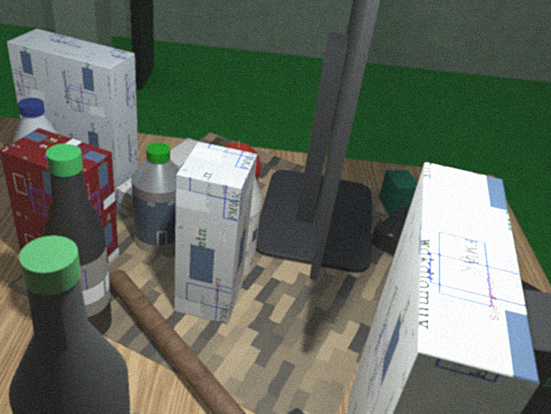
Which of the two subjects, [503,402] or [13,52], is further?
[13,52]

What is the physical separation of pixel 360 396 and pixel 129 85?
0.508 metres

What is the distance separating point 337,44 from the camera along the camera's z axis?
682 millimetres

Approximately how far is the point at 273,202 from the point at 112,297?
0.294 m

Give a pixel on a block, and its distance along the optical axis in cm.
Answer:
[397, 190], 85.7 cm

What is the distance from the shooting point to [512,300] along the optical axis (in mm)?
315

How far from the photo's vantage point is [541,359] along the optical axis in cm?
41.9

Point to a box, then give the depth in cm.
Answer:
(450,309), 30.4 cm

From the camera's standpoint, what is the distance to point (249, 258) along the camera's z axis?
72.5 centimetres

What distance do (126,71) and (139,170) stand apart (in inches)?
5.61

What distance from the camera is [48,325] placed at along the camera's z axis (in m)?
0.318

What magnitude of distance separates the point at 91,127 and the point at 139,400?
0.379m

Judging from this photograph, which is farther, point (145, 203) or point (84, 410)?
point (145, 203)

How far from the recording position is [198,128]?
2.825 m

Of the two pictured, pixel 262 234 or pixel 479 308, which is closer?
pixel 479 308

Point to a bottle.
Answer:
[155, 200]

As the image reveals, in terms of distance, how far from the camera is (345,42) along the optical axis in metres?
0.691

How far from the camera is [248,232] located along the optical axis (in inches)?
27.32

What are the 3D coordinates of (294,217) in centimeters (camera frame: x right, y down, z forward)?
(2.9, 1.6, 83.8)

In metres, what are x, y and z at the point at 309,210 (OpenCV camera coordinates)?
(0.050, 0.006, 0.819)
